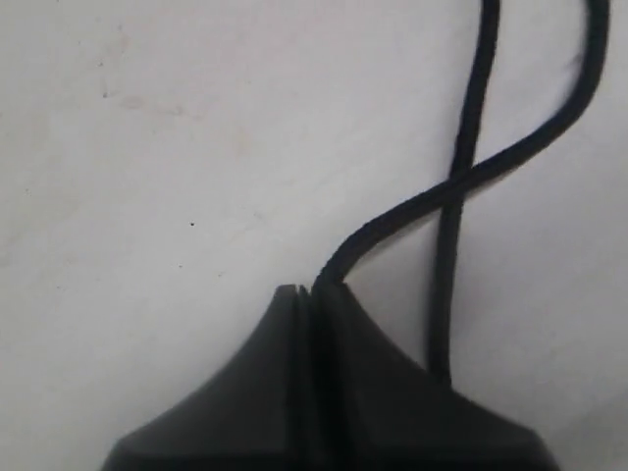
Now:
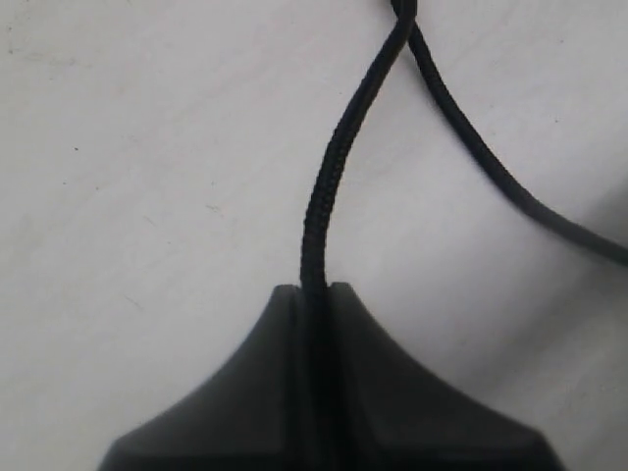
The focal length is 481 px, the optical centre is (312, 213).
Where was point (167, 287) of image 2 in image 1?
hidden
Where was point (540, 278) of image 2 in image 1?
out of view
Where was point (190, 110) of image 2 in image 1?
[318, 180]
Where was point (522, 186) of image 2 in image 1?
out of view
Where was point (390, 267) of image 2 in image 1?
[592, 411]
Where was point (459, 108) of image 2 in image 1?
out of view
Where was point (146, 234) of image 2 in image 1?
hidden
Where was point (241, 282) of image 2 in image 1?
hidden
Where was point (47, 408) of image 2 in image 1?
out of view
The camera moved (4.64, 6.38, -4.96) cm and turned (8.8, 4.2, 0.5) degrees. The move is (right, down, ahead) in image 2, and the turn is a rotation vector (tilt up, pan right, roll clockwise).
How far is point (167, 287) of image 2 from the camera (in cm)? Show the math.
Same point in image 1: hidden, so can't triangulate
Depth ≈ 20.8 cm
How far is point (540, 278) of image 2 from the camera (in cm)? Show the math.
Same point in image 1: out of view, so can't triangulate
Depth ≈ 19.2 cm
